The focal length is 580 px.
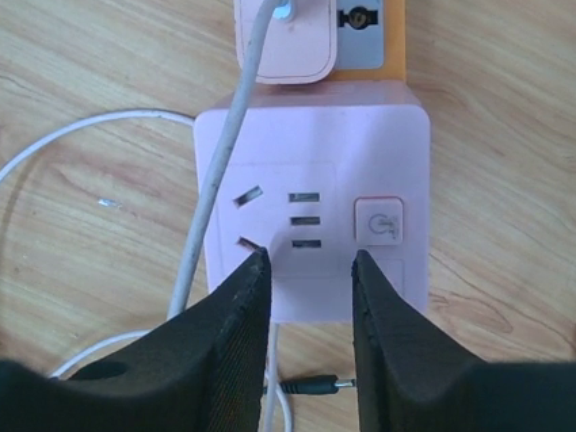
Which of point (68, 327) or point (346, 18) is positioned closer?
point (346, 18)

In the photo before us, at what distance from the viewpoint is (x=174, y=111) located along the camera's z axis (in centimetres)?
24.0

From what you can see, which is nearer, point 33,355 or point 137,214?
point 137,214

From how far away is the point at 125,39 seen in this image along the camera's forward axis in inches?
9.25

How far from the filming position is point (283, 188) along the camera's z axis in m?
0.148

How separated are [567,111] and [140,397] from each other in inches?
8.33

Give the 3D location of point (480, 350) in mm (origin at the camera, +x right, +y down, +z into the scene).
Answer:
(84, 58, 251)

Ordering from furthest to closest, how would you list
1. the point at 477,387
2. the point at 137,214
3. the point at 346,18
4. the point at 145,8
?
the point at 137,214
the point at 145,8
the point at 346,18
the point at 477,387

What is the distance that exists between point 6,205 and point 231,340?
0.199m

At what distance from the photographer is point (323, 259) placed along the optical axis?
0.502 feet

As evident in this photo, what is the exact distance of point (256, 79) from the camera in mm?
158

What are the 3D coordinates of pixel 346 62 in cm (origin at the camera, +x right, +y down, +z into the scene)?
(2.0, -5.1, 19.2)

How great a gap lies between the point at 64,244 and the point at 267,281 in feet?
0.486

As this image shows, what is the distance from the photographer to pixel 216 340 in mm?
91

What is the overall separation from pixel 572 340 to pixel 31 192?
0.240 m

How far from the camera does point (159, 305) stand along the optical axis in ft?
0.868

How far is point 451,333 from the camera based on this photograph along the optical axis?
0.250 metres

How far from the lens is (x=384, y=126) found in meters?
0.141

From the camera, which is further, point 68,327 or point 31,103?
point 68,327

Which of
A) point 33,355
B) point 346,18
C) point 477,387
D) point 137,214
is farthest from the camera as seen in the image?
point 33,355

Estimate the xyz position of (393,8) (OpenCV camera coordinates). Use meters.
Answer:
(0.036, -0.069, 0.190)

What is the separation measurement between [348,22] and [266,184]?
74mm

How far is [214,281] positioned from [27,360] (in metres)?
0.165
